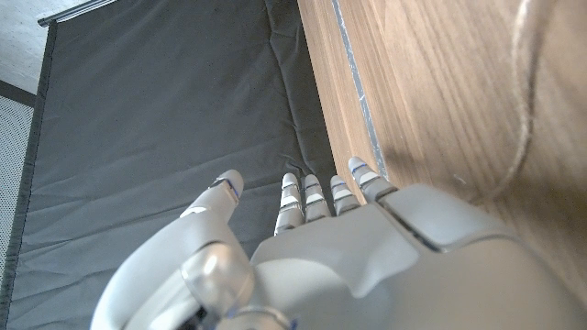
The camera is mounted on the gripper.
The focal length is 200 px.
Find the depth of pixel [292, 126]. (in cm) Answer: 51.6 cm or so.
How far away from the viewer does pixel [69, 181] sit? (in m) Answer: It's 0.555 m away.
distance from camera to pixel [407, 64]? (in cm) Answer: It's 14.7 cm away.
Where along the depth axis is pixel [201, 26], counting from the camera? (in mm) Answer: About 642 mm from the camera.
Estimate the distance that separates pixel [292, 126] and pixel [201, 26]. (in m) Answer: roughly 0.441 m
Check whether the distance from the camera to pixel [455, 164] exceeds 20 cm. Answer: Nope
